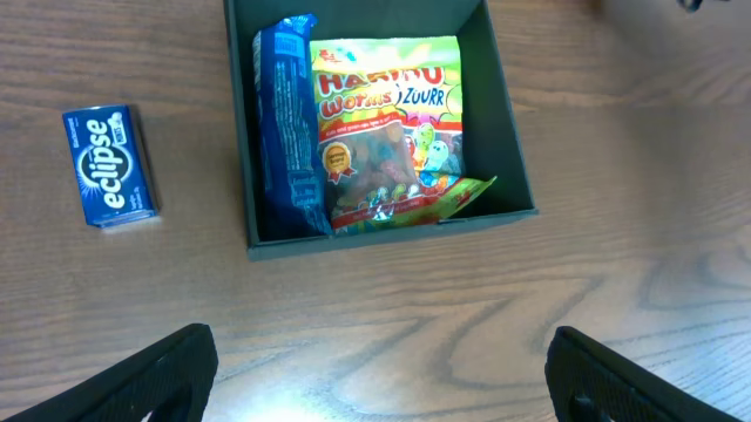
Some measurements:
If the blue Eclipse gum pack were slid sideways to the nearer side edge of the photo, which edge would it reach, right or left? left
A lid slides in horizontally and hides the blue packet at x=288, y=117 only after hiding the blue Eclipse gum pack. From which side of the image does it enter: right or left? left
